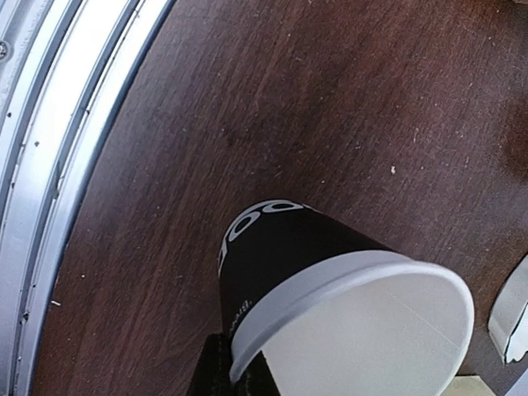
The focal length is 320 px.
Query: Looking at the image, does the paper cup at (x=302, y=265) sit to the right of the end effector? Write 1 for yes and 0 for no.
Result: 1
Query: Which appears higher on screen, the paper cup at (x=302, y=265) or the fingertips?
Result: the paper cup at (x=302, y=265)
